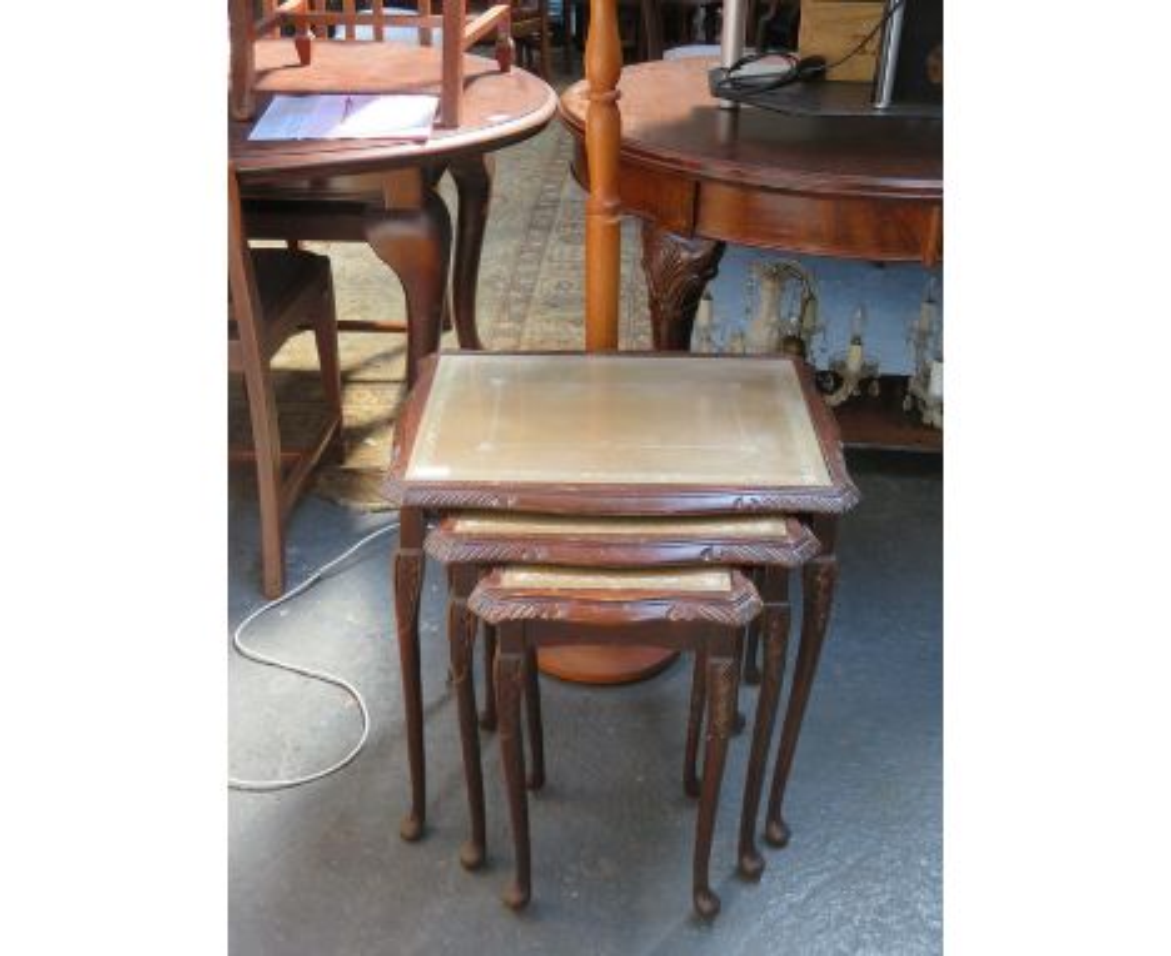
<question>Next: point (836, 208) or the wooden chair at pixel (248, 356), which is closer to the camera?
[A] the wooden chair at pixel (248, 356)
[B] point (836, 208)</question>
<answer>[B] point (836, 208)</answer>
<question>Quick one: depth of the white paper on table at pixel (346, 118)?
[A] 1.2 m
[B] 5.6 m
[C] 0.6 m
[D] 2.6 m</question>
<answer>[D] 2.6 m</answer>
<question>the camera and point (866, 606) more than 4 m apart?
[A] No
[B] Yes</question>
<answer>[A] No</answer>
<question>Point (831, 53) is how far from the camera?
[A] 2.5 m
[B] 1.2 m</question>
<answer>[A] 2.5 m</answer>
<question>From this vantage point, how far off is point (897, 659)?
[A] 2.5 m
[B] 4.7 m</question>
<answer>[A] 2.5 m</answer>
